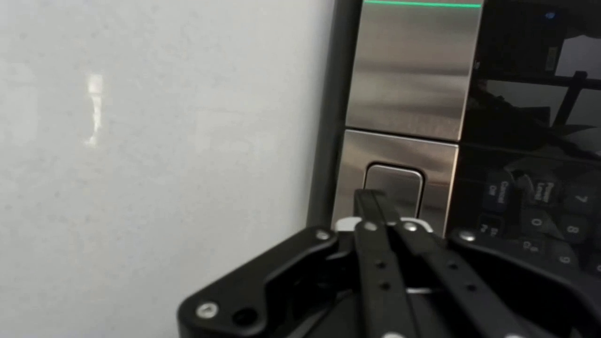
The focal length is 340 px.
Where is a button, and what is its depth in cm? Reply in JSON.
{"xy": [491, 224], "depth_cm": 17.7}
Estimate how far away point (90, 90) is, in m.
0.070
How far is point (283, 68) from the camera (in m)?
0.151
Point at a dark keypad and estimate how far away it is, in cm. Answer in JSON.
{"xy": [499, 181], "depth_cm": 17.4}
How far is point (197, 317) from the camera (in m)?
0.082
